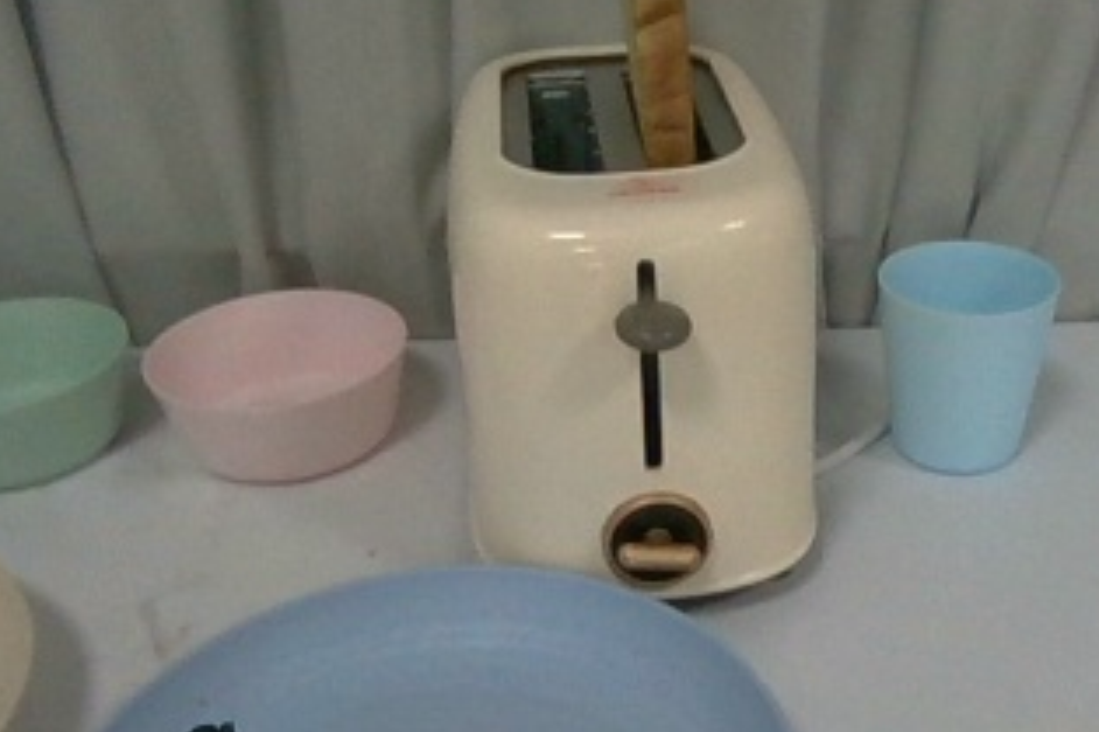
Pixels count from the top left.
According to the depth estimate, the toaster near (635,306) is 45.6 centimeters from the camera.
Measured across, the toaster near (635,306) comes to 12.8 centimeters.
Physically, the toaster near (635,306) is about 18.1 centimeters in length.
